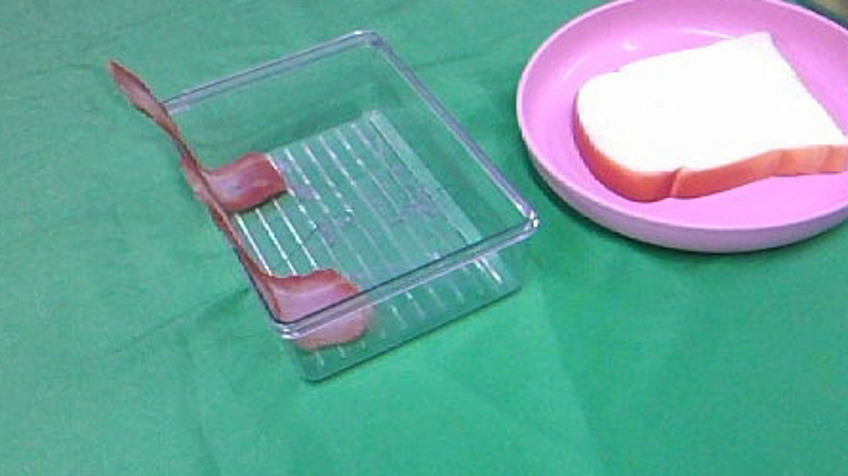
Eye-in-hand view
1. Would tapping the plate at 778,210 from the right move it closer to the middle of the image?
yes
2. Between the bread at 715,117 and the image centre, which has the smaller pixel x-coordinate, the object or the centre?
the centre
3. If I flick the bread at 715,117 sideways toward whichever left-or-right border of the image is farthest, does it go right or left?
left
